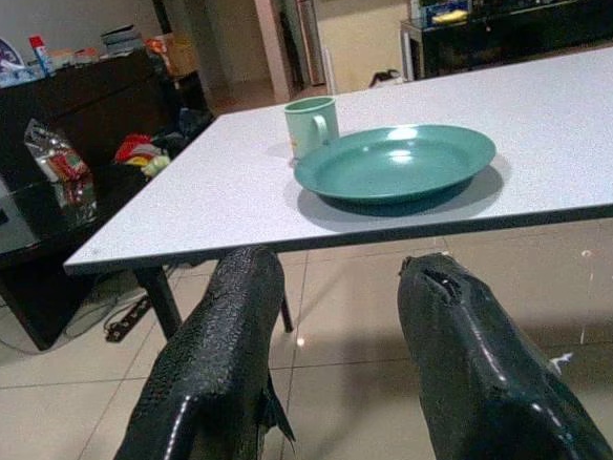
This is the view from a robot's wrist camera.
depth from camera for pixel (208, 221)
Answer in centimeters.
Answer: The depth is 50.0 centimeters.
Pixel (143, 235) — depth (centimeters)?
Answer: That's 50.3 centimeters.
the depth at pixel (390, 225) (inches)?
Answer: Estimated at 15.8 inches.
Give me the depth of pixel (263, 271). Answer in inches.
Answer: 3.4 inches or so.
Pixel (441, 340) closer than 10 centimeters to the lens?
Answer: Yes
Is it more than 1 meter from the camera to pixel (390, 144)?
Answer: No
